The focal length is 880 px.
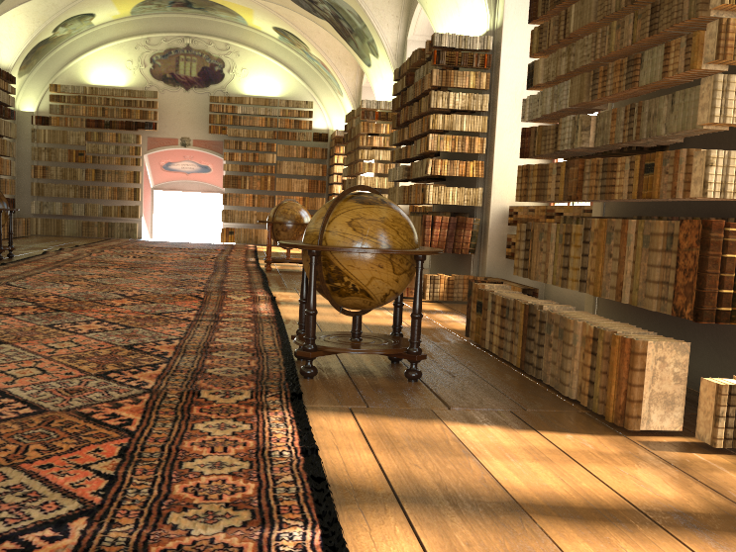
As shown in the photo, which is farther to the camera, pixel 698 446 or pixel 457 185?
pixel 457 185

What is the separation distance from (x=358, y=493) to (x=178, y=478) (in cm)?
79

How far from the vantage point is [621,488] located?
13.5ft

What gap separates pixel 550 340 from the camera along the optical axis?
21.3ft

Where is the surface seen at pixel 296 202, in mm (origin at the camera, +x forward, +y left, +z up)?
(17725, 1435, 1478)

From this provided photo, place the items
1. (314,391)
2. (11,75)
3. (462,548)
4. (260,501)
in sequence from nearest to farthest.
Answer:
(462,548)
(260,501)
(314,391)
(11,75)

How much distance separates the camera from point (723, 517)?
12.3ft

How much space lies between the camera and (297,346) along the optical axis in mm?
7898

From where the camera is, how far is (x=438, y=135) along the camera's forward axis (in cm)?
1276

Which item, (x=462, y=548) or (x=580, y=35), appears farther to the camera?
(x=580, y=35)

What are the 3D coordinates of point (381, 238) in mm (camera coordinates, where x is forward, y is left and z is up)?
(6392, -100, 267)

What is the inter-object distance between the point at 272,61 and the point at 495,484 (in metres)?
27.3

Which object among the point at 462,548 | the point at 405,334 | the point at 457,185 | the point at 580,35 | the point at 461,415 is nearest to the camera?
the point at 462,548

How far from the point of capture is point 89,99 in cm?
2831

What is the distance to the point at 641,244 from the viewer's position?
589 cm

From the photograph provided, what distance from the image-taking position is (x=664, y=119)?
5790mm

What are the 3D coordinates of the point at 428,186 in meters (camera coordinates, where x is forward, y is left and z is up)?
(12.80, -0.87, 1.29)

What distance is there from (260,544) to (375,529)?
0.50 metres

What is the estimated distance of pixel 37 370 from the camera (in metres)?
6.08

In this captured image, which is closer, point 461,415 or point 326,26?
point 461,415

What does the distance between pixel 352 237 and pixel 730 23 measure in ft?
9.11

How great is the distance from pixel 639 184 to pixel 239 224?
2488 cm

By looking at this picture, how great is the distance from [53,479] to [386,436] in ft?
6.06
